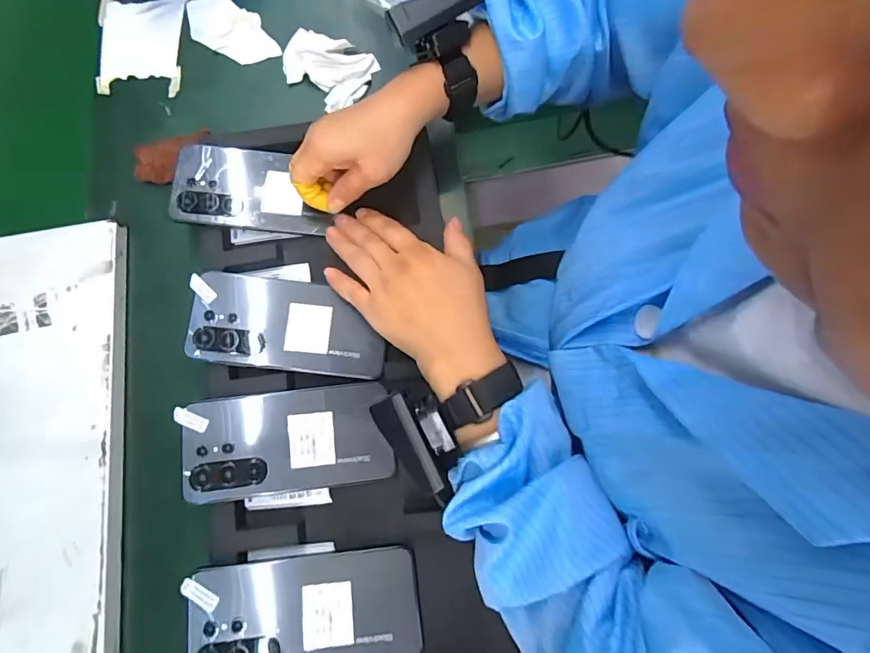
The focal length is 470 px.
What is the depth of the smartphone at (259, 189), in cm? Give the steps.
Edges: (169, 199), (330, 217)
Real size across the line of sight ≈ 15.1 cm
Size in pixels = √((330 − 169)² + (217 − 199)²) = 162 px
Depth = focal length × real size ÷ size in pixels = 470 × 15.1 ÷ 162 = 43.8 cm
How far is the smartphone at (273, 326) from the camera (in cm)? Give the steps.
Edges: (189, 321), (386, 346)
Real size across the line of sight ≈ 16.9 cm
Size in pixels = √((386 − 189)² + (346 − 321)²) = 199 px
Depth = focal length × real size ÷ size in pixels = 470 × 16.9 ÷ 199 = 39.9 cm
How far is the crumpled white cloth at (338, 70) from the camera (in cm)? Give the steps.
Edges: (287, 44), (366, 93)
Real size across the line of sight ≈ 9.8 cm
Size in pixels = √((366 − 287)² + (93 − 44)²) = 93 px
Depth = focal length × real size ÷ size in pixels = 470 × 9.8 ÷ 93 = 49.5 cm
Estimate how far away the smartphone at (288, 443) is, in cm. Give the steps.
Edges: (182, 474), (393, 449)
Real size across the line of sight ≈ 16.9 cm
Size in pixels = √((393 − 182)² + (474 − 449)²) = 212 px
Depth = focal length × real size ÷ size in pixels = 470 × 16.9 ÷ 212 = 37.5 cm
